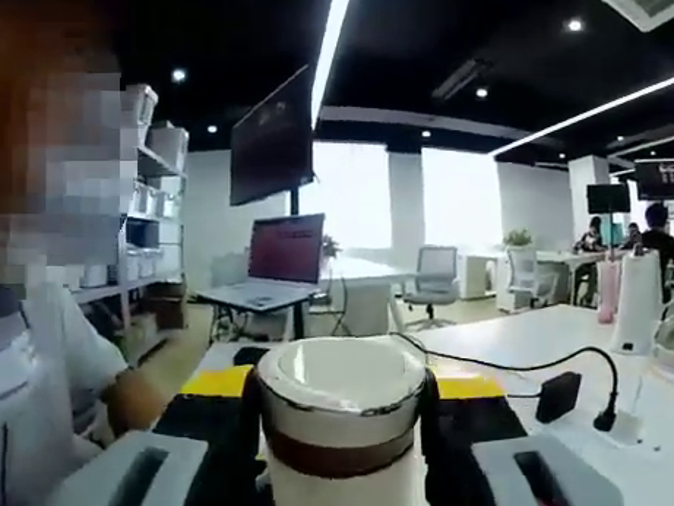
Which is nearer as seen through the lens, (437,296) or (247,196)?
(247,196)

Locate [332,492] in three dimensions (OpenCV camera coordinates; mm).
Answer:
(-1, 82, 82)

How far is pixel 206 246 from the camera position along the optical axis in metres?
4.256

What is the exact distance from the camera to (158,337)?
2.236 m

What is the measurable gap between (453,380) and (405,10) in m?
2.906

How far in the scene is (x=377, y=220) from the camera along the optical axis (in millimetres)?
4605

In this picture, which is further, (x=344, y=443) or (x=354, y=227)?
(x=354, y=227)

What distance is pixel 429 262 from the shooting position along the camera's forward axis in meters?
3.133

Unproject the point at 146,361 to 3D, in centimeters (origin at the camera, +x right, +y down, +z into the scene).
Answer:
(-142.9, 85.1, 191.6)

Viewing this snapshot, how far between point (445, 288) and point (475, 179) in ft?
9.200

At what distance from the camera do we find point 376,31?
7.713 ft

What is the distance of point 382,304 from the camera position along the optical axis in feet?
8.835

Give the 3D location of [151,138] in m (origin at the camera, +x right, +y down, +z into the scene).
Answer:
(-1.933, -1.161, 2.624)

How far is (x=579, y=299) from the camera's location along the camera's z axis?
2.810m

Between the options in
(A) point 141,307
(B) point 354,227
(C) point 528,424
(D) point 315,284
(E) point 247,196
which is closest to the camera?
(C) point 528,424

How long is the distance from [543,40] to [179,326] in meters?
4.506

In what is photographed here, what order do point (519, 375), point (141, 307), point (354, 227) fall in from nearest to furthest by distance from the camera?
point (519, 375), point (141, 307), point (354, 227)

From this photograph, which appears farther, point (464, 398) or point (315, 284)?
point (315, 284)

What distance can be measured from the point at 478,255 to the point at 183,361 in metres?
3.934

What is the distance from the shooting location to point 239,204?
1.141m

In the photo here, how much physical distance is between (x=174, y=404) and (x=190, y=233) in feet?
15.353

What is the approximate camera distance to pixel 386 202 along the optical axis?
464.4cm

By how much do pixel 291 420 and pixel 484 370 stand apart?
565 mm
